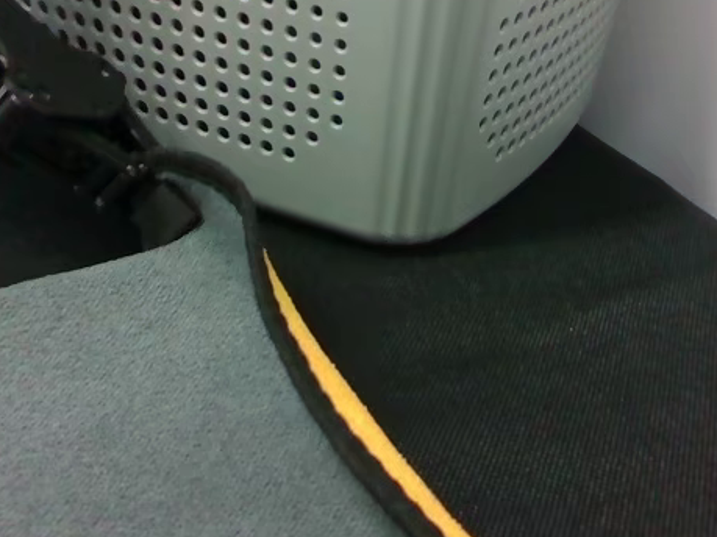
**Question:** Looking at this photo, what's the depth of point (431, 178)?
**Answer:** 38.6 cm

**Question:** Looking at this photo, what's the depth of point (72, 523)?
**Answer:** 26.4 cm

**Question:** Looking at this photo, what's the depth of point (325, 106)?
**Answer:** 37.4 cm

**Question:** Looking at this photo, what's the depth of point (481, 303)?
**Answer:** 38.0 cm

**Question:** Looking at this photo, what's the depth of point (617, 372)?
**Answer:** 35.1 cm

